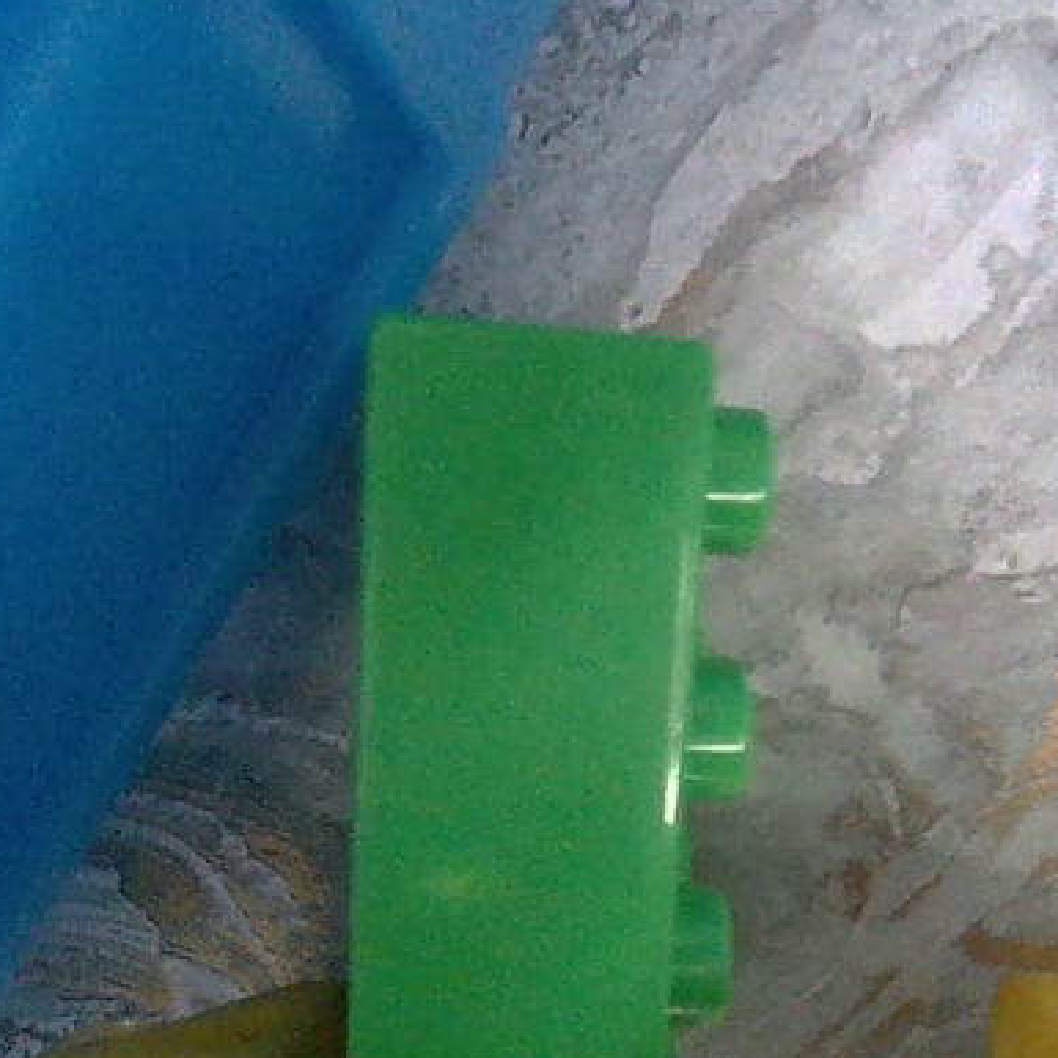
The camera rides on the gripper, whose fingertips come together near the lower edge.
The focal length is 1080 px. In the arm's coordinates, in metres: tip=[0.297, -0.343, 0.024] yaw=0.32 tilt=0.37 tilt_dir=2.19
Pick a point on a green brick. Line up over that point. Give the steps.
Green brick: pixel (509, 798)
Going straight down, the gripper lands at: (674, 1039)
Gap right in the image: about -0.007 m
Gap up in the image: about 0.028 m
Image right, in the arm's axes = (cos(yaw), sin(yaw)) = (cos(0.32), sin(0.32)) = (0.949, 0.315)
Image up, in the arm's axes = (-sin(yaw), cos(yaw)) = (-0.315, 0.949)
Move = gap right * image right + gap up * image up = -0.007 * (0.949, 0.315) + 0.028 * (-0.315, 0.949) = (-0.015, 0.024) m
New position = tip + move = (0.297, -0.343) + (-0.015, 0.024) = (0.282, -0.319) m
Distance to move = sqrt((-0.015)^2 + 0.024^2) = 0.028 m
Lined up before the move (within 0.02 m)? 0.028 >= 0.02, so no
